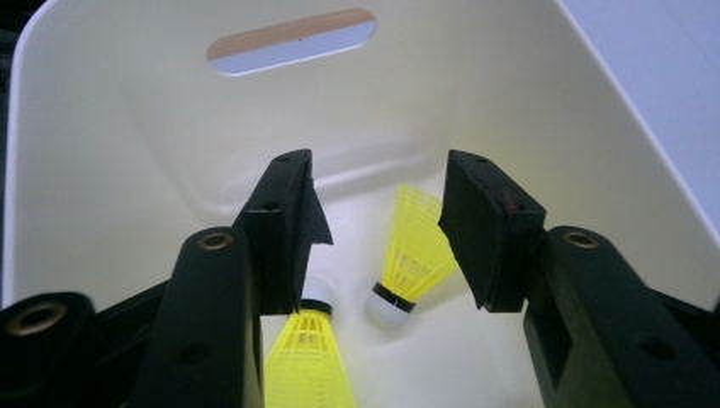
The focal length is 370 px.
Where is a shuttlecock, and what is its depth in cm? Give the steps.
Position in the image: (421, 262)
Edges: (387, 254), (451, 272)
Span in pixels = sqrt((451 - 387)^2 + (272 - 254)^2) = 66 px
True span: about 3.7 cm
Distance from the camera = focal length * true span / span in pixels = 370 * 3.7 / 66 = 20.7 cm
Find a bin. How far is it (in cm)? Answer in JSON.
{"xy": [148, 135], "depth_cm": 18.0}
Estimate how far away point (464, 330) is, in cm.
23.0
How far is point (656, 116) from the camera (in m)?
0.29
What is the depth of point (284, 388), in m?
0.19
